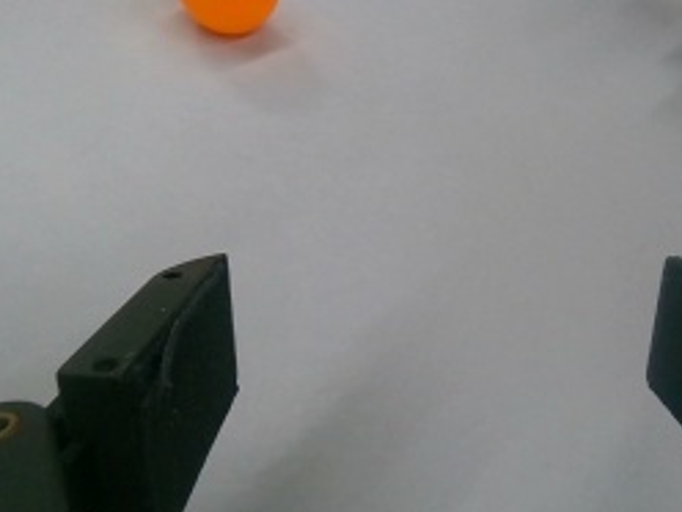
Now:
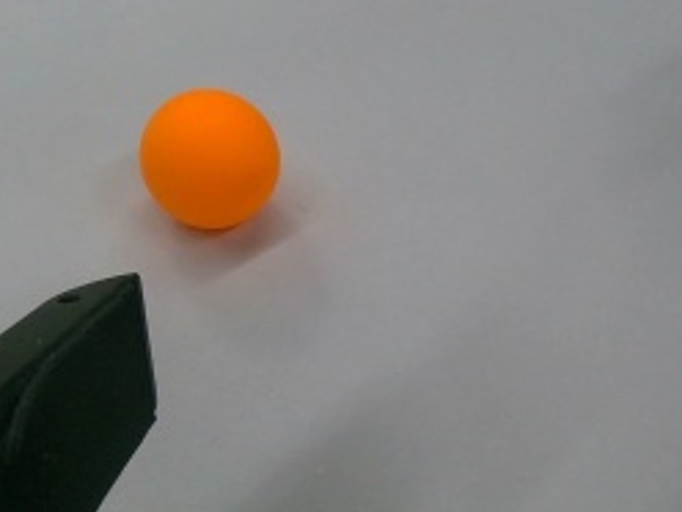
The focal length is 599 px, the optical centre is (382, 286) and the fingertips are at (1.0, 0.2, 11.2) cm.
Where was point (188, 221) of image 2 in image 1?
[212, 21]
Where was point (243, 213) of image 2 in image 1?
[253, 21]
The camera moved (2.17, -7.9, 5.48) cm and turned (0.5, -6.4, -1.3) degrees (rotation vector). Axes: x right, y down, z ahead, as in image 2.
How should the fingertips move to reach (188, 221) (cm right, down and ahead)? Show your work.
Match in image 1: (212, 21)
Lens distortion: small
Without the rotation = (212, 21) rotated by (-0.5, 6.4, 1.3) degrees = (289, 31)
Disparity in y = 31 - 221 = -190 px
Pixels from centre = 31 - 286 = -255 px
Depth = (focal length * move down - pixels from centre * move ahead) / disparity = (599 * (-7.9) - (-255) * 5.48) / (-190) = (-4732.1 - (-1397.4)) / (-190) = -3334.7 / (-190) = 17.6 cm
Right of the camera = (x - centre x) * depth / focal length = (188 - 382) * 17.6 / 599 = -5.7 cm
Down from the camera = (y - centre y) * depth / focal length = (221 - 286) * 17.6 / 599 = -1.9 cm
Offset = (right, down, depth) - fingertips = (-5.7, -1.9, 17.6) - (1.0, 0.2, 11.2) = (-6.7, -2.1, 6.4) cm
Between the fingers? no
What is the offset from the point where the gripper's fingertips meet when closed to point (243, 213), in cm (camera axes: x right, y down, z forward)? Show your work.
Match in image 1: (253, 21)
Lens distortion: small
Without the rotation = (253, 21) rotated by (-0.5, 6.4, 1.3) degrees = (328, 30)
Disparity in y = 30 - 213 = -183 px
Pixels from centre = 30 - 286 = -256 px
Depth = (focal length * move down - pixels from centre * move ahead) / disparity = (599 * (-7.9) - (-256) * 5.48) / (-183) = (-4732.1 - (-1402.88)) / (-183) = -3329.22 / (-183) = 18.2 cm
Right of the camera = (x - centre x) * depth / focal length = (243 - 382) * 18.2 / 599 = -4.2 cm
Down from the camera = (y - centre y) * depth / focal length = (213 - 286) * 18.2 / 599 = -2.2 cm
Offset = (right, down, depth) - fingertips = (-4.2, -2.2, 18.2) - (1.0, 0.2, 11.2) = (-5.2, -2.4, 7.0) cm
Between the fingers? no
